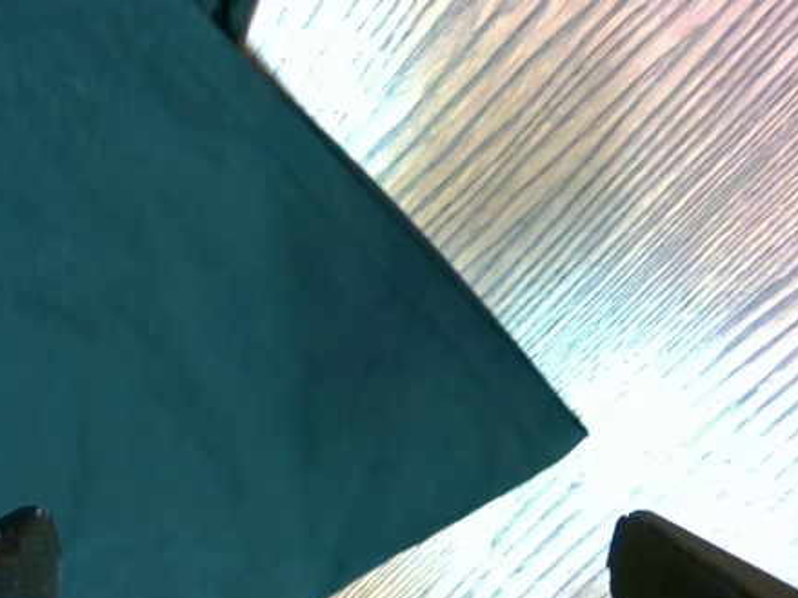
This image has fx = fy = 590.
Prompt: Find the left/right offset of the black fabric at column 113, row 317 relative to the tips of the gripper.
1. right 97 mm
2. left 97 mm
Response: 2

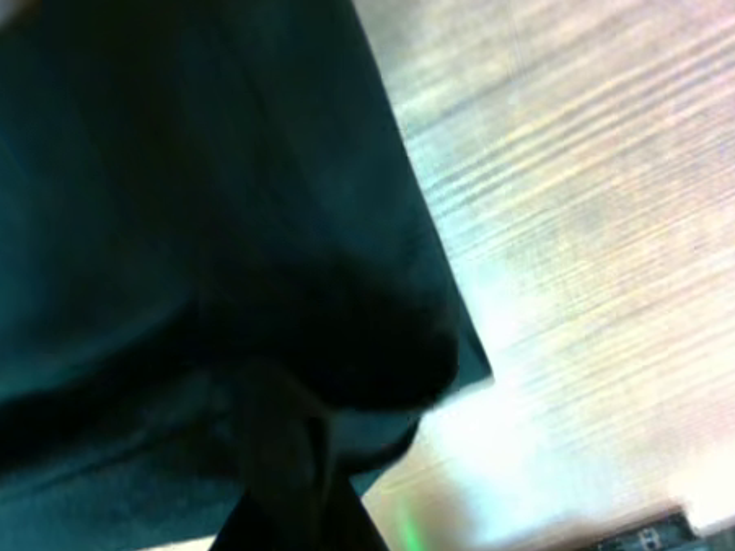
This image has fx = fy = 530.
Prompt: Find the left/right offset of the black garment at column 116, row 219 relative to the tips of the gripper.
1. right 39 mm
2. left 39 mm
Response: 2

